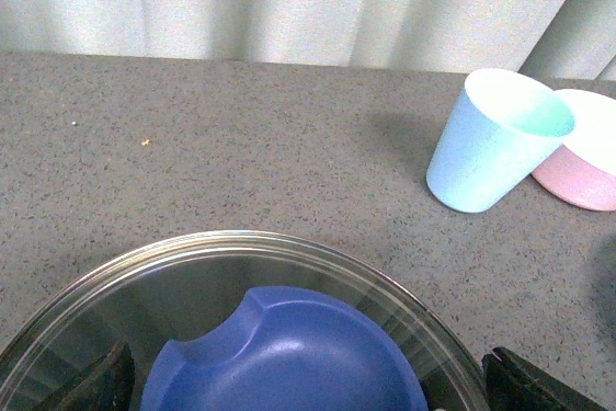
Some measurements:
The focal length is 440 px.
which direction should the robot hand go, and how much, to face the blue knob at x=281, y=409 straight on
(in inches)
left 0.2 inches, down 0.1 inches
Checking: how far is the blue knob at x=281, y=409 from my camera right now, in inches?
approximately 3.6 inches
